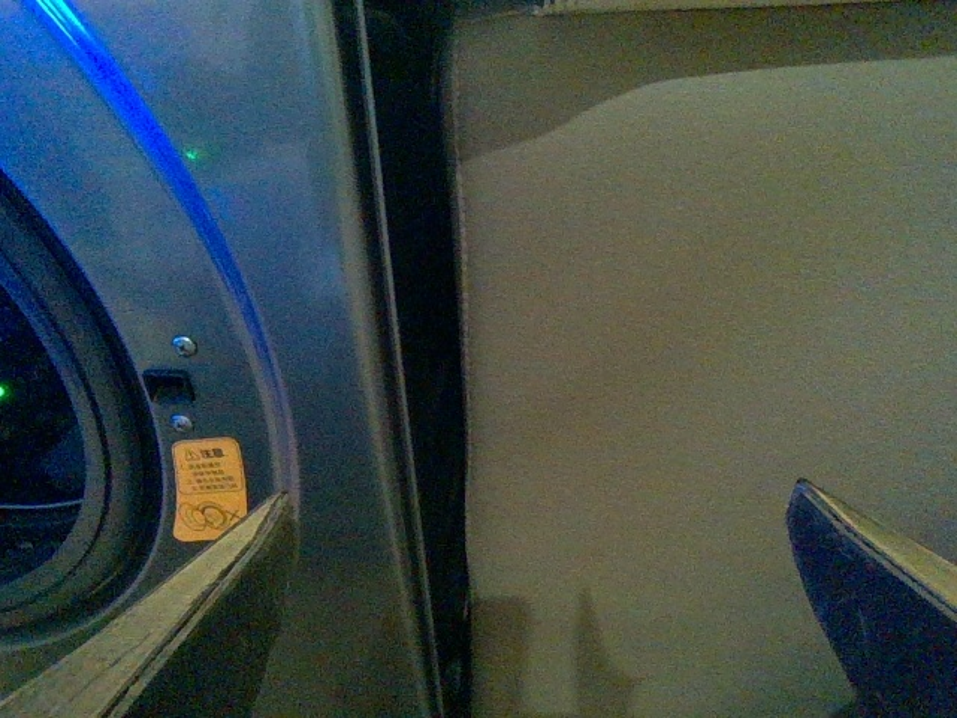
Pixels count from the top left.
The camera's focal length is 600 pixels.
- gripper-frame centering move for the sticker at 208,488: Left by 13.0 cm / down by 11.2 cm.
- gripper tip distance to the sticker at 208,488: 21.4 cm.
